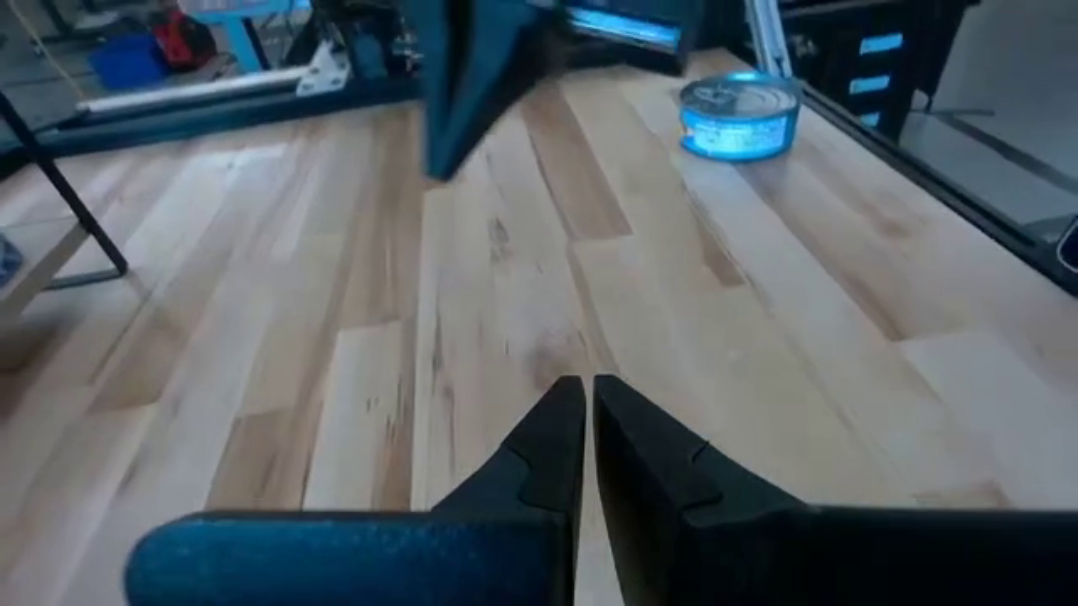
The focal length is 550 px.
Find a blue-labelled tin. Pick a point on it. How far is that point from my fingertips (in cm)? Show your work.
Where the fingertips would meet: at (593, 403), depth ≈ 11.0 cm
Blue-labelled tin: at (738, 106), depth ≈ 38.6 cm
Forward = object depth - fingertip depth = 38.6 - 11.0 = 27.6 cm
Right of the fingertips ≈ 12.9 cm
Down from the fingertips ≈ -16.2 cm
Distance = √(forward² + right² + down²) = √(27.6² + 12.9² + (-16.2)²) = 34.5 cm
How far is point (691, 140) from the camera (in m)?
0.402
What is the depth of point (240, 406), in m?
0.263
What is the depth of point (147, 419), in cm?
26.3
